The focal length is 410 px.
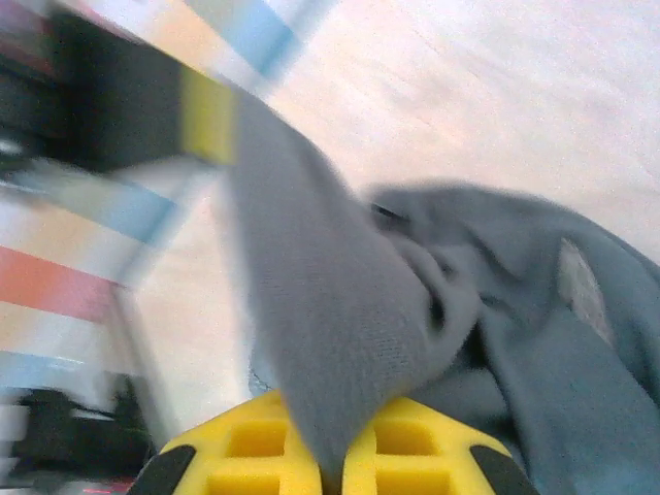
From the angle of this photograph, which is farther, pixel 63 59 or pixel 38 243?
pixel 38 243

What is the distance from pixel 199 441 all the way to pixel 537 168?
31.5 cm

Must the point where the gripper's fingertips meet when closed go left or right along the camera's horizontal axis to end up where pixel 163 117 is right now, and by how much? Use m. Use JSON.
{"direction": "left", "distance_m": 0.067}

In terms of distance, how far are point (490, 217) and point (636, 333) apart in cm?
11.6

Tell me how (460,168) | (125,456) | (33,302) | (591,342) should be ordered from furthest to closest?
1. (33,302)
2. (125,456)
3. (460,168)
4. (591,342)

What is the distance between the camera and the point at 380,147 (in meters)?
0.416

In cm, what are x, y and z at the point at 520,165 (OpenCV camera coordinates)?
(15.3, -6.5, 31.5)

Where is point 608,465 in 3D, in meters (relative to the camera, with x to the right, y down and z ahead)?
(0.136, 0.104, 0.193)

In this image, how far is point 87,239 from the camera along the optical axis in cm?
63.6

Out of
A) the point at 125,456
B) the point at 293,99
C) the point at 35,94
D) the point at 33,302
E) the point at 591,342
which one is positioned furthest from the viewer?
the point at 33,302

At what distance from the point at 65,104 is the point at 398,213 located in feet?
0.816

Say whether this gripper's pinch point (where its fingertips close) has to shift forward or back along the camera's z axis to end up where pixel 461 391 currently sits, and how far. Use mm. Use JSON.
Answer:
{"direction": "forward", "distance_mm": 124}

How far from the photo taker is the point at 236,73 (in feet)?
2.130

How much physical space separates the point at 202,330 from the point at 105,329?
0.258m

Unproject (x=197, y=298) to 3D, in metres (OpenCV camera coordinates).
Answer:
(-0.162, 0.063, 0.515)

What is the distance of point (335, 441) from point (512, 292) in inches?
8.69

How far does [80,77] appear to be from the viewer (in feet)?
0.518

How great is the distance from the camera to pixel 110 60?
15.7 cm

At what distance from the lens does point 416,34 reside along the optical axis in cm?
44.8

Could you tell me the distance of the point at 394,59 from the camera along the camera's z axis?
17.89 inches

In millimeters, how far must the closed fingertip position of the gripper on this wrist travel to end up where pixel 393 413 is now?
23

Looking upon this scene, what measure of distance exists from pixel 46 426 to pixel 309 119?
0.432 m

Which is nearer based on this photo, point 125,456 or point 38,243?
point 125,456

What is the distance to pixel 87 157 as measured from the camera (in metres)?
0.166

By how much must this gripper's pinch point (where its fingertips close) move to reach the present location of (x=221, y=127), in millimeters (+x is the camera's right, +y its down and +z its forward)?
(-44, -85, 73)

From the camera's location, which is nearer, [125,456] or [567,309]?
[567,309]

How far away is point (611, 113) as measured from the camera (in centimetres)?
28.7
